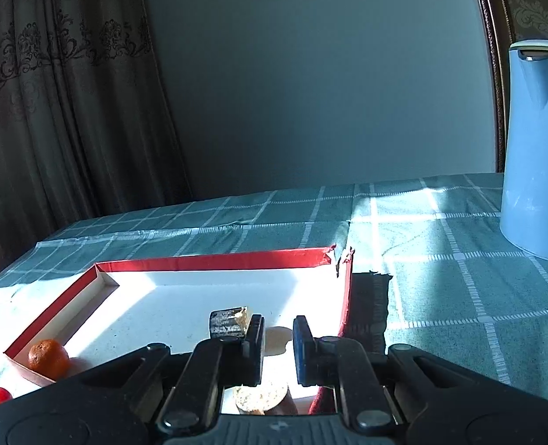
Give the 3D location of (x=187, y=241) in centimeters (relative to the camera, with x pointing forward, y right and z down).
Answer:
(48.7, -13.1, 2.8)

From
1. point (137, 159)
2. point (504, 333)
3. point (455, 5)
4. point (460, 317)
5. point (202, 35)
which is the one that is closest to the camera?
point (504, 333)

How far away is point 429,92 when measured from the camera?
0.85 metres

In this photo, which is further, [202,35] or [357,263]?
[202,35]

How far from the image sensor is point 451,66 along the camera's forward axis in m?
0.78

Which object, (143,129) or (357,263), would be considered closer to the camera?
(357,263)

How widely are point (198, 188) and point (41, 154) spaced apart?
2.368 feet

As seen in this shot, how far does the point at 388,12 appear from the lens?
2.644 feet

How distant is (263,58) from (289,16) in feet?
0.59

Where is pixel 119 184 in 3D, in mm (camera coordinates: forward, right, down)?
(1113, -569, -148)

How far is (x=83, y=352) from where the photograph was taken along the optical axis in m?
0.28

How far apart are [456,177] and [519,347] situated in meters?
0.42

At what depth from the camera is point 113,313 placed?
335 mm

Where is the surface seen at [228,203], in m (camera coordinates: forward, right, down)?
(0.622, -0.086, -0.037)

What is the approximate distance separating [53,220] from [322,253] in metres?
1.01

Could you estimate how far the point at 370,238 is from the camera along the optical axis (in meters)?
0.38

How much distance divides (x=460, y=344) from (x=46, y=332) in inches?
16.39

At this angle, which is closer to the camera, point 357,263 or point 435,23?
point 357,263

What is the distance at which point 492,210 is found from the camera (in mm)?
393

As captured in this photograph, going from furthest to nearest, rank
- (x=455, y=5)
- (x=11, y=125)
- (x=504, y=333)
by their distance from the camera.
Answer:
(x=11, y=125) → (x=455, y=5) → (x=504, y=333)

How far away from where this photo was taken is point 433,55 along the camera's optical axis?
0.80 metres

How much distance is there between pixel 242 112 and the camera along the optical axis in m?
1.19

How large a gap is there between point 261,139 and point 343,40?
0.48 metres
